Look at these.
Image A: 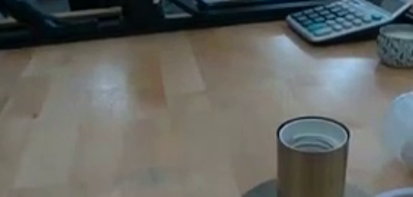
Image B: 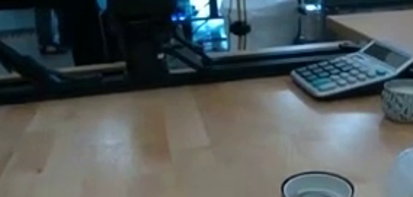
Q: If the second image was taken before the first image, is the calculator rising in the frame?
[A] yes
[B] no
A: A
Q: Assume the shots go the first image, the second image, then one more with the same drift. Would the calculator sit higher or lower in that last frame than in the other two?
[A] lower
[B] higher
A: A
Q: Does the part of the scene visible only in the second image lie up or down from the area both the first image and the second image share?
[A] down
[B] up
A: B
